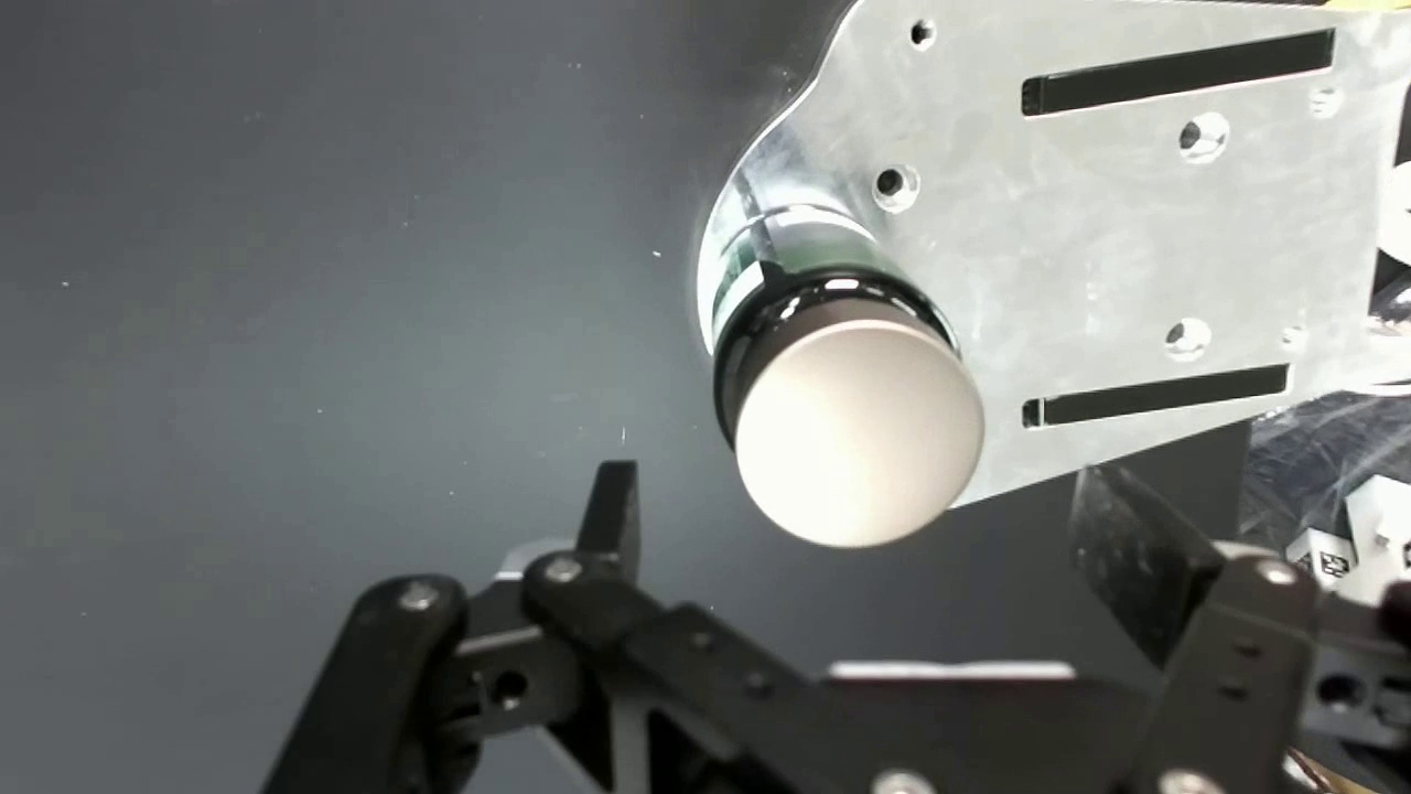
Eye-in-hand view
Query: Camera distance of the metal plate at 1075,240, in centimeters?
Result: 27.6 centimeters
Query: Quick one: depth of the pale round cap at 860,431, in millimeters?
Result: 174 millimeters
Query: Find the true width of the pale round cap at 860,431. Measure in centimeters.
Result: 5.3 centimeters
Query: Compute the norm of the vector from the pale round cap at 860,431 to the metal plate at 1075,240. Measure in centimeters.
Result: 15.1 centimeters
